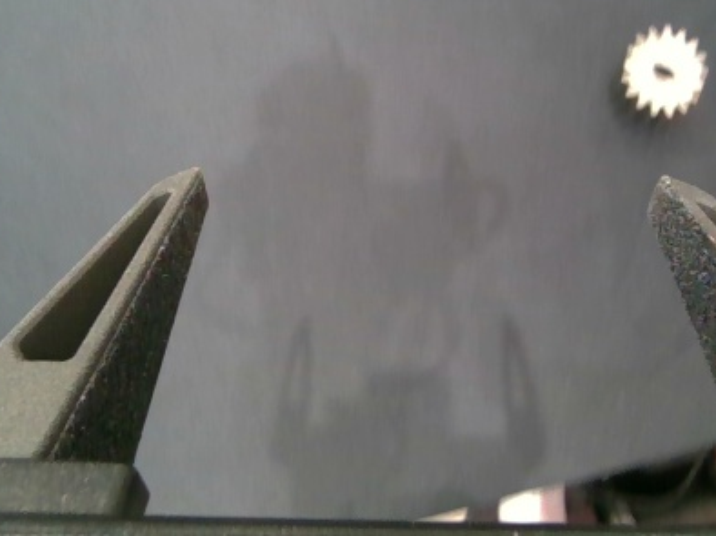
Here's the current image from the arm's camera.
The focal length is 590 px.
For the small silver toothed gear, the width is 4 cm.
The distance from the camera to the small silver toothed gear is 31 cm.
